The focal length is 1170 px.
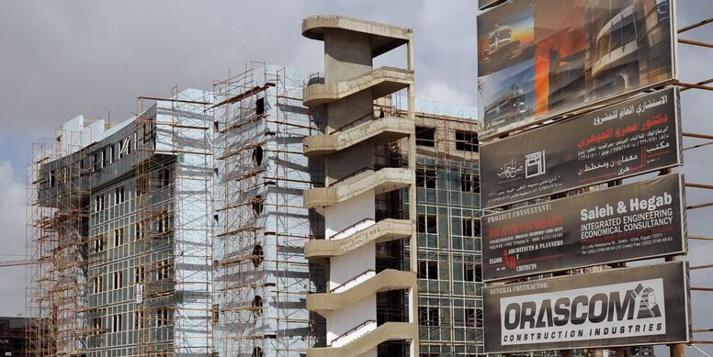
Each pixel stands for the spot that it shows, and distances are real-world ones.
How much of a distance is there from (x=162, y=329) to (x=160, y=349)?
117 centimetres

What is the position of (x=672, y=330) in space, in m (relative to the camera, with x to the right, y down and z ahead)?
(10.35, 5.00, 38.40)

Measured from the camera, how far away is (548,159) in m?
44.3

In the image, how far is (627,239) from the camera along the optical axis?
133ft

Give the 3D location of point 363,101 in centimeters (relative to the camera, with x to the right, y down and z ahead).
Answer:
(37, -415, 6303)

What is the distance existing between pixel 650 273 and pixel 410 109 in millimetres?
24301

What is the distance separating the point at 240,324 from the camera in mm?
62826

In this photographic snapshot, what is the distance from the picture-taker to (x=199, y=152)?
6828cm

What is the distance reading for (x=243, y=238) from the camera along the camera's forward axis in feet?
208

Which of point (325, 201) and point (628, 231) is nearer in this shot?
point (628, 231)

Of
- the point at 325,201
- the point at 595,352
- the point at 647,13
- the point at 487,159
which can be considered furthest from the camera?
the point at 595,352

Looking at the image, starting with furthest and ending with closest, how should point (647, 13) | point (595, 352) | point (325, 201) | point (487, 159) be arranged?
point (595, 352) > point (325, 201) > point (487, 159) > point (647, 13)

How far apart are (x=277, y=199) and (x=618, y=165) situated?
2449 centimetres

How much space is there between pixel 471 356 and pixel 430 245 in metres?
6.80

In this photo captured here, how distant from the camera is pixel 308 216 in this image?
208ft

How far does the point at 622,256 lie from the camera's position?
133ft

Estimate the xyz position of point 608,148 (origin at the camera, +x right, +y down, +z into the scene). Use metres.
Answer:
(8.93, -1.07, 41.47)

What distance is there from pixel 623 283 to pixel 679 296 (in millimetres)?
2764

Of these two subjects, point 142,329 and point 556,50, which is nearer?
point 556,50

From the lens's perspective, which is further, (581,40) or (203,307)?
(203,307)

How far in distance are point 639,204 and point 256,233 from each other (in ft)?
89.1

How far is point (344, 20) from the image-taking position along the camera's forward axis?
61.6 meters

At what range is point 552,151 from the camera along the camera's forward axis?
44.1m
